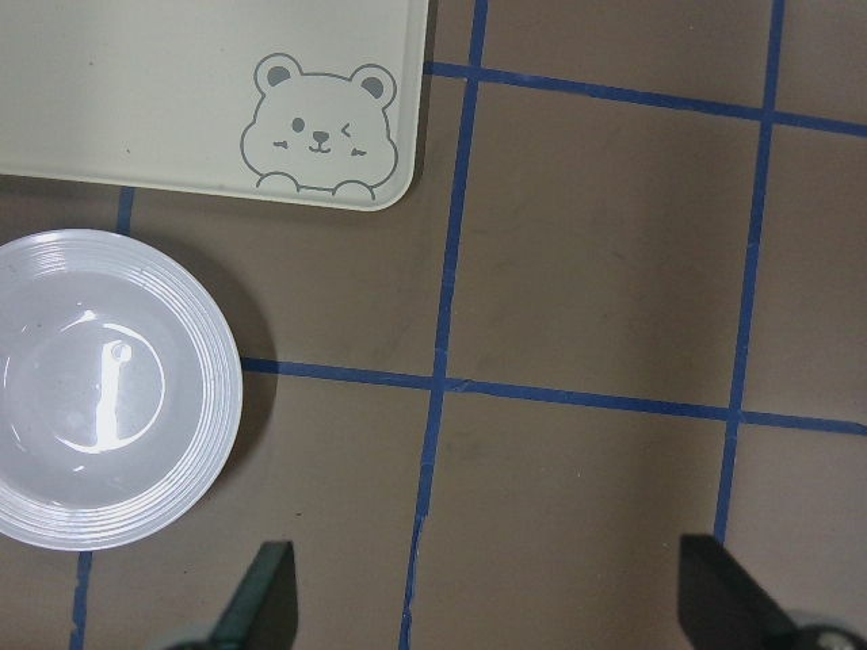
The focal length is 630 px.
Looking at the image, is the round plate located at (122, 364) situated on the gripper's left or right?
Hmm, left.
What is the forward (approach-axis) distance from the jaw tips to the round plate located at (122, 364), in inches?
12.0 in along the approach axis.
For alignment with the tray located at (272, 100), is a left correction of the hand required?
yep
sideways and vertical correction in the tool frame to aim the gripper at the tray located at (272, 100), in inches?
Go 5.4 in left and 7.8 in up.
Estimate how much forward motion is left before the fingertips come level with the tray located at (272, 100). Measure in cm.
Close to 33.0 cm.
